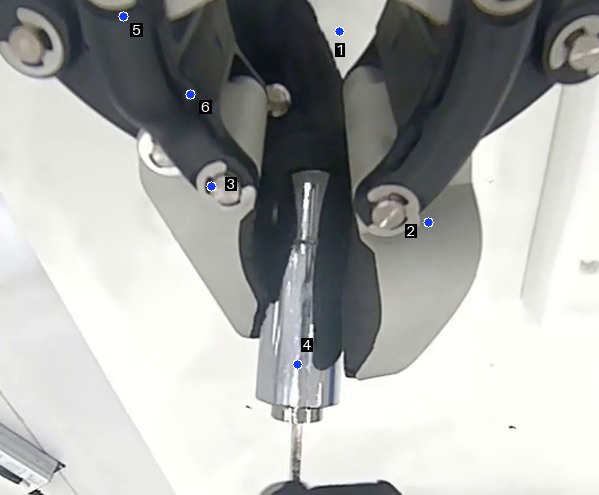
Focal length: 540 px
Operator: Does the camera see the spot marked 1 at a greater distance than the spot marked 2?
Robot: Yes.
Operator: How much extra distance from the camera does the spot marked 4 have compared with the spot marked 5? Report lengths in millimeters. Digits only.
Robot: 39
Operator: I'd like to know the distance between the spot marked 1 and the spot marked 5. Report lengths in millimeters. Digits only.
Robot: 278
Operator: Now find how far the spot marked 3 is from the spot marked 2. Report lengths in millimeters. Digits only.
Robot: 37
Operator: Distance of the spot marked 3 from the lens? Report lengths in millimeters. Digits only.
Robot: 90
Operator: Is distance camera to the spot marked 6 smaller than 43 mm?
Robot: No.
